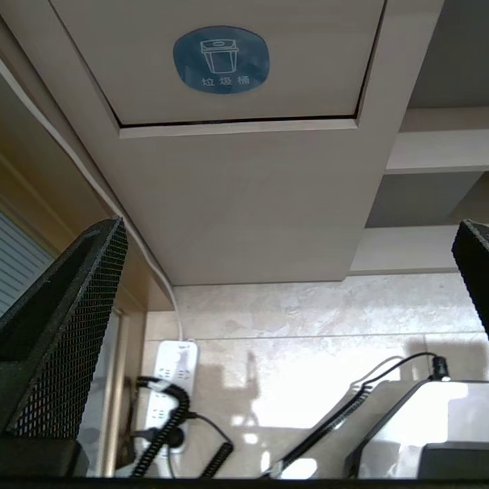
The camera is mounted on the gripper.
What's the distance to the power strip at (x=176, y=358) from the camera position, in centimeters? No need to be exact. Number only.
96
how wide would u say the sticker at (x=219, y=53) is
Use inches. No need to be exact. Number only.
4
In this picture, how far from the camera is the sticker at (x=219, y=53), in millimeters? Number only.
440
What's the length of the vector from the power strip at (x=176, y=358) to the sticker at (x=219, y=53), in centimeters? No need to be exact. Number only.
69
